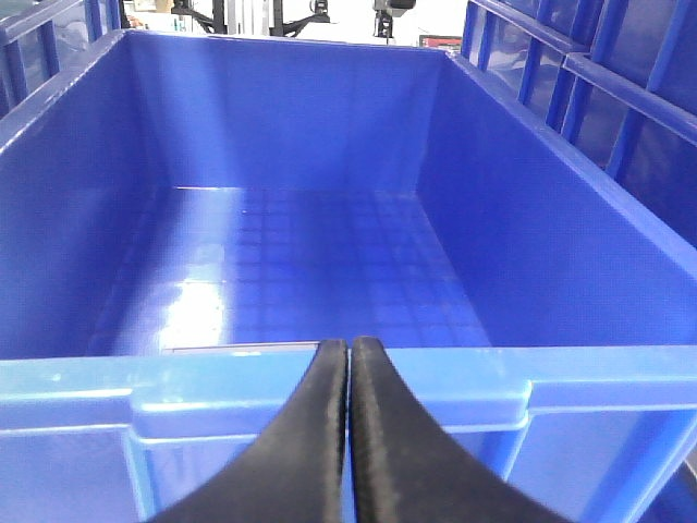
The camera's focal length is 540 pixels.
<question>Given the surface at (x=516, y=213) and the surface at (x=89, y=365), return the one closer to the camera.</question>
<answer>the surface at (x=89, y=365)</answer>
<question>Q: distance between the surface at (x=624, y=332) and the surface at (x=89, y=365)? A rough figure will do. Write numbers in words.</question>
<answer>twenty-four centimetres</answer>
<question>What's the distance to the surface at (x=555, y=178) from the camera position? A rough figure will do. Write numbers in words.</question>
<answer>thirty-four centimetres</answer>
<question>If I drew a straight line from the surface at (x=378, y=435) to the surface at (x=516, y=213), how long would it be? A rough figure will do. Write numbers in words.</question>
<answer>thirty-three centimetres</answer>
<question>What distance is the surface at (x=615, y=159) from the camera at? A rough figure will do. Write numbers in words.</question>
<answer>fifty-four centimetres</answer>
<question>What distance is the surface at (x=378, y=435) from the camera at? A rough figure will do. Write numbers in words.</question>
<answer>eight centimetres</answer>
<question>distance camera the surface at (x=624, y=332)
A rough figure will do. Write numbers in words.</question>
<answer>twenty-seven centimetres</answer>
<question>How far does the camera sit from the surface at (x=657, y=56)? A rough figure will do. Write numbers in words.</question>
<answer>fifty centimetres</answer>
